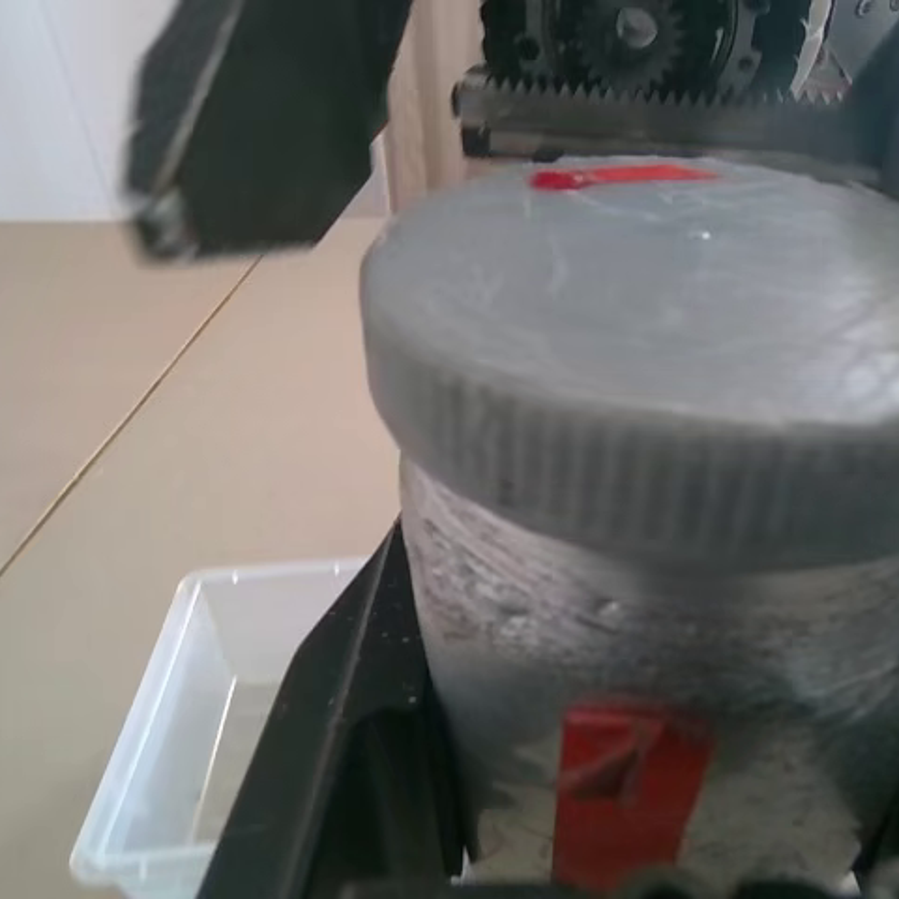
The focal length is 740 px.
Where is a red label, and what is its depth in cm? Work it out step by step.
Position in the image: (617, 819)
Edges: (559, 793), (693, 806)
Span in the image = √((693 - 559)² + (806 - 793)²) = 135 px
Physical span ≈ 1.1 cm
Distance = focal length × physical span / span in the image = 740 × 1.1 / 135 = 6.0 cm
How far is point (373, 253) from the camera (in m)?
0.062
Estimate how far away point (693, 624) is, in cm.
5.4
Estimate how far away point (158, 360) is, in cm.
47.6
